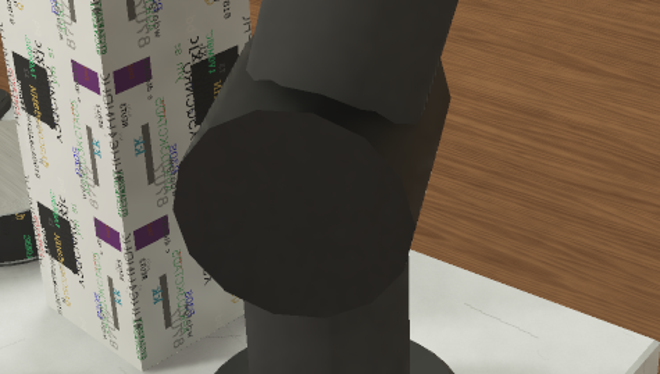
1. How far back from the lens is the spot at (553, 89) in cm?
248 cm
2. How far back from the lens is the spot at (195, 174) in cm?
46 cm
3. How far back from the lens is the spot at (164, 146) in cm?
58 cm
